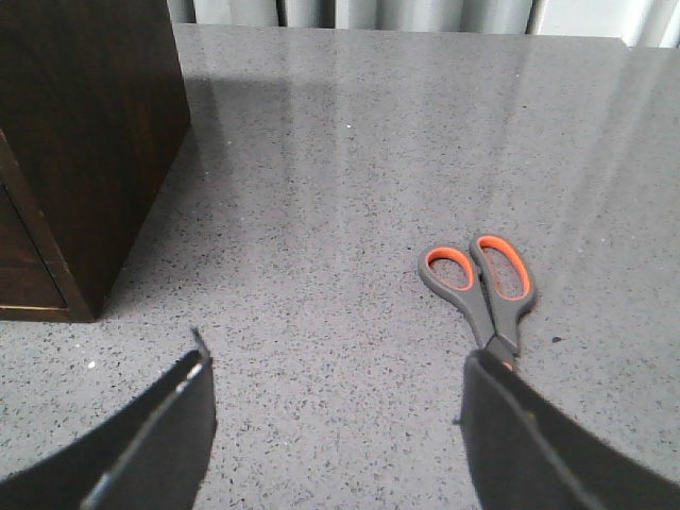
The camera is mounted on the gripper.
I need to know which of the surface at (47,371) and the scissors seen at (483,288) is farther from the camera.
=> the scissors seen at (483,288)
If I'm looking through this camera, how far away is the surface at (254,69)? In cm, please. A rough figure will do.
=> 61 cm
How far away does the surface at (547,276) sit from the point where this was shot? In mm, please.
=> 376 mm
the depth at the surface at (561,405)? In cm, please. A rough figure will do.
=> 30 cm
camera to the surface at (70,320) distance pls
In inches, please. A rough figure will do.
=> 13 in
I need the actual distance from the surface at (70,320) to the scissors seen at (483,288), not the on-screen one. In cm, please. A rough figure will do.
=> 28 cm
